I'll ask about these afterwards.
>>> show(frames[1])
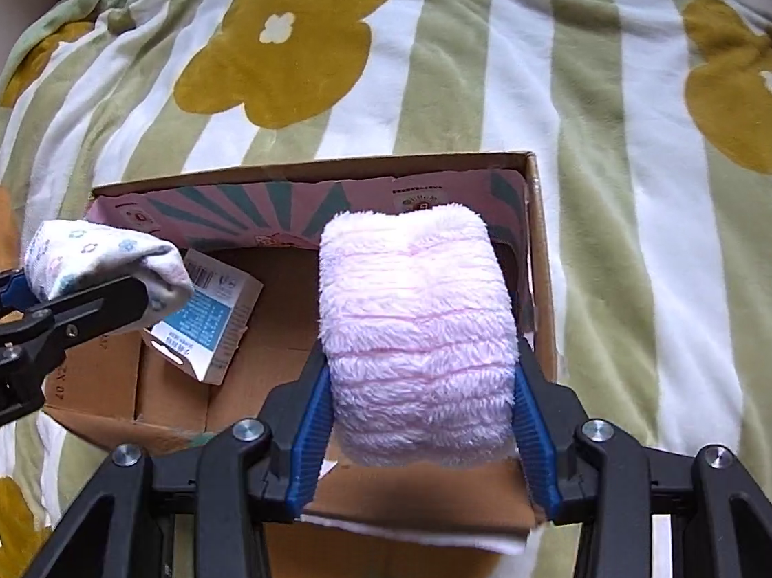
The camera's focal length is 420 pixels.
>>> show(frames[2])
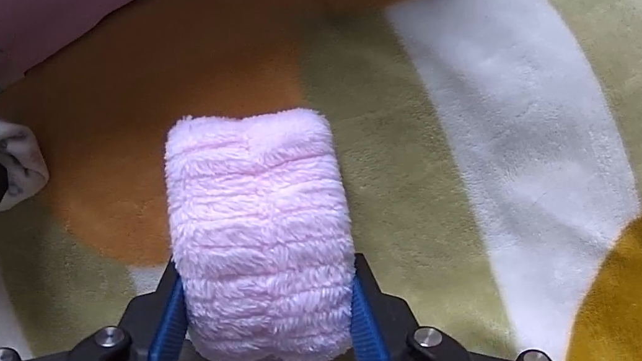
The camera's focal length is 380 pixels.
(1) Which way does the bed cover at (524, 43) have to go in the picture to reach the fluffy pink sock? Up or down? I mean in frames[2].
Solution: down
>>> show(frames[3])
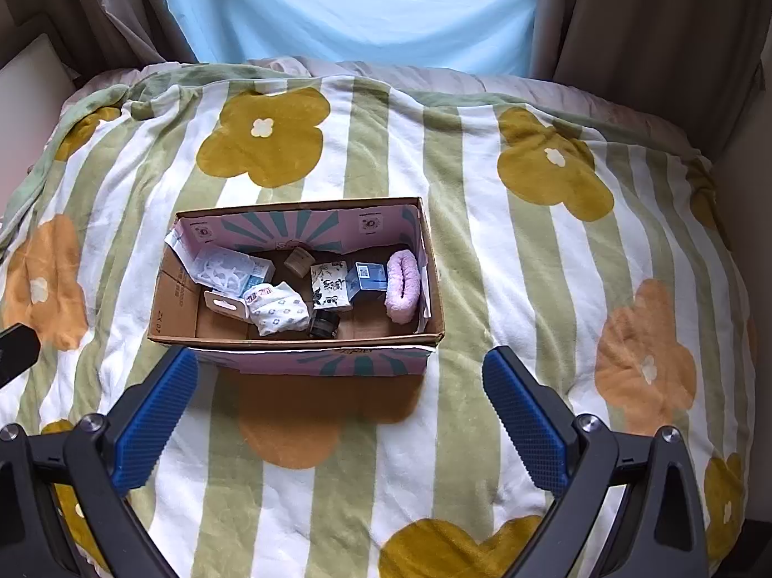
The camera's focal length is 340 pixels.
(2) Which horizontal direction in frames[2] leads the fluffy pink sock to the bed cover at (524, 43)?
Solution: right
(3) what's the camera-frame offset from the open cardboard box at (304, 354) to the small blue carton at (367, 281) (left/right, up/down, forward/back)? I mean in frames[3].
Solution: right by 0.069 m, then up by 0.067 m, then forward by 0.071 m
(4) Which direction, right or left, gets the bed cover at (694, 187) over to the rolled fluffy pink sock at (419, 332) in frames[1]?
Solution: left
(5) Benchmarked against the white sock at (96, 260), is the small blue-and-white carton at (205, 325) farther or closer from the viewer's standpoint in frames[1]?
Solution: farther
